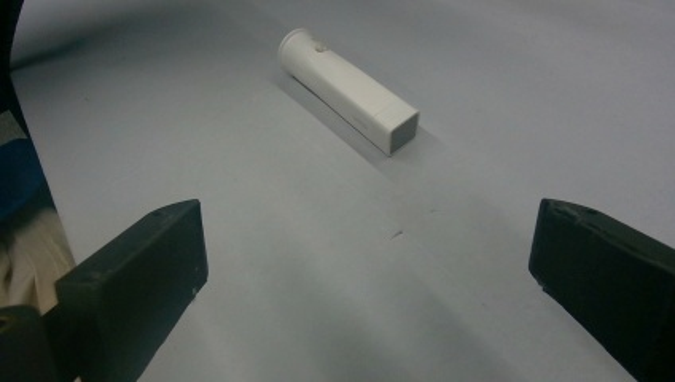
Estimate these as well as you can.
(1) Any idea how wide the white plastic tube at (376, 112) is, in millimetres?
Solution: 23 mm.
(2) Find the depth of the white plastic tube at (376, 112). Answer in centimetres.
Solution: 15.9 cm.
